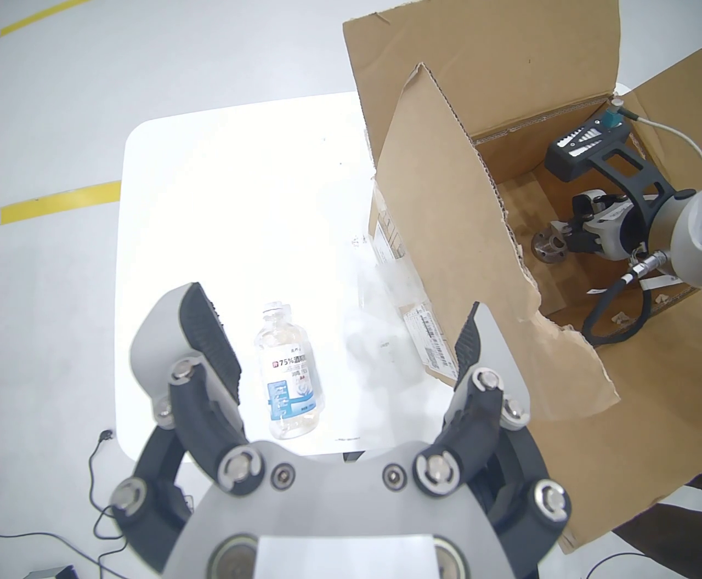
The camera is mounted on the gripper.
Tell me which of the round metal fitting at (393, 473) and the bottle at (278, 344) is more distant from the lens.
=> the bottle
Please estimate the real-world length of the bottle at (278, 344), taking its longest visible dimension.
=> 17.8 centimetres
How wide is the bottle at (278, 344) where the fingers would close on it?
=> 6.2 centimetres
